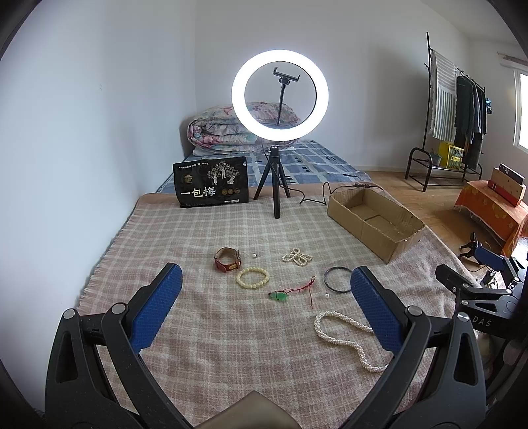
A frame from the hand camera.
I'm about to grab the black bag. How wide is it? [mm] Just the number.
143
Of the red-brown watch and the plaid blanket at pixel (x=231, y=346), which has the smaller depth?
plaid blanket
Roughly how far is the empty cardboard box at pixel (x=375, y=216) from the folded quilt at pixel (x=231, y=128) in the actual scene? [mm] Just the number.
994
